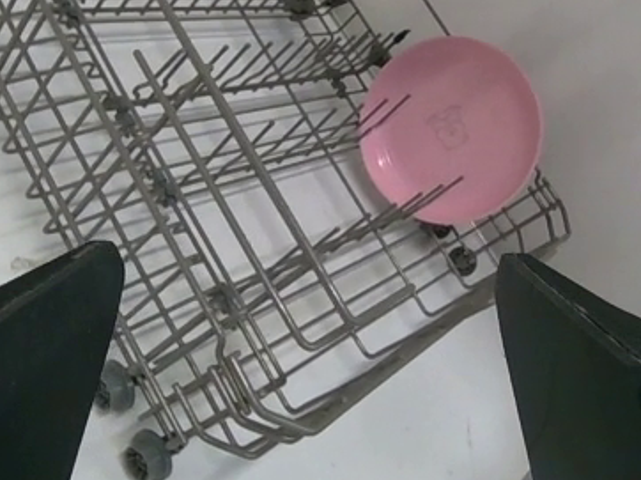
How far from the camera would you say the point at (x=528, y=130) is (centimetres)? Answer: Somewhere near 69.6cm.
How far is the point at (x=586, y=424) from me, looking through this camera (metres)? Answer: Roughly 0.097m from the viewpoint.
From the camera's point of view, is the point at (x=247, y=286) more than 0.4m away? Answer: yes
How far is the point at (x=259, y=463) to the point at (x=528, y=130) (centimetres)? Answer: About 40.9cm, straight-line.
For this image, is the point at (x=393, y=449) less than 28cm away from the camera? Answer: no
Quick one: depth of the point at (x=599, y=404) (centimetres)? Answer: About 9.3cm.
